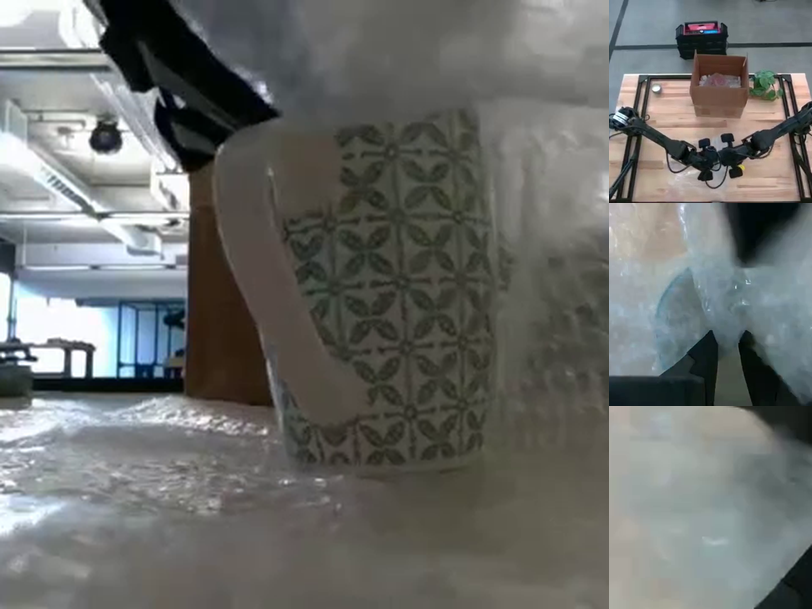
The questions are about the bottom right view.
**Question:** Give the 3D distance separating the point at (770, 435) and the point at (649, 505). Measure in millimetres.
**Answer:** Roughly 84 millimetres in a straight line.

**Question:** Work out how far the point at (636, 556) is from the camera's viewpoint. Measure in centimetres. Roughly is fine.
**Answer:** 26 centimetres from the camera.

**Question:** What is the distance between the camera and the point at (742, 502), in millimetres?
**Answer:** I'd say 258 millimetres.

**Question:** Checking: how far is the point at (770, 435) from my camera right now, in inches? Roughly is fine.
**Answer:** Around 10 inches.

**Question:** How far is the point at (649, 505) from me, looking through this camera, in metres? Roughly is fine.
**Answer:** The point at (649, 505) sits about 0.27 metres away.

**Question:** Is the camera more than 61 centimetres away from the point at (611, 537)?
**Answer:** no

